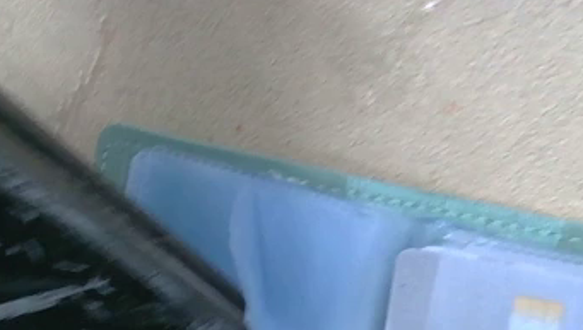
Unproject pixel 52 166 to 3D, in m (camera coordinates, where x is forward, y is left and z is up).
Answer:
(0.100, 0.032, 0.000)

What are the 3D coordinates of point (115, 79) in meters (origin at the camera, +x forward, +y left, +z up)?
(0.176, 0.041, 0.019)

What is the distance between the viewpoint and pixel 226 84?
0.547 feet

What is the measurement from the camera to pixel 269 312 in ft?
0.525

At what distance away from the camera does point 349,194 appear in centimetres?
15.7

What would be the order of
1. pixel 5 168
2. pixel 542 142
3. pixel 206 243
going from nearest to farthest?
pixel 5 168
pixel 542 142
pixel 206 243

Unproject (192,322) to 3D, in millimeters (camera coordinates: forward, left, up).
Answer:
(120, 16, -26)

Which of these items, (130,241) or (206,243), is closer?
(130,241)

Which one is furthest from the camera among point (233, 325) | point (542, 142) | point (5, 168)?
point (542, 142)

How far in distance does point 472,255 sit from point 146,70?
85 millimetres

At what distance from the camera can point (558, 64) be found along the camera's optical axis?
0.145 metres

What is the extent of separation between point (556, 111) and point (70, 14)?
0.111 metres

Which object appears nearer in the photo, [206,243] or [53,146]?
[53,146]

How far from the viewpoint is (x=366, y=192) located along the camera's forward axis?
0.156 meters

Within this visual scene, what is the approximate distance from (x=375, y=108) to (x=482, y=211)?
30 mm

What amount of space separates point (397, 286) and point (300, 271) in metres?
0.026

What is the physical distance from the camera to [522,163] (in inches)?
5.76

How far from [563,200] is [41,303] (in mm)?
97

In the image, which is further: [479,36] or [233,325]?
[479,36]

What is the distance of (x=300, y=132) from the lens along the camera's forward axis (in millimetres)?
161

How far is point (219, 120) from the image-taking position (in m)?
0.167

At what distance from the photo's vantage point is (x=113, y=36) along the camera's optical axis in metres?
0.176

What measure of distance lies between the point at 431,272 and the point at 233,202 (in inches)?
1.92
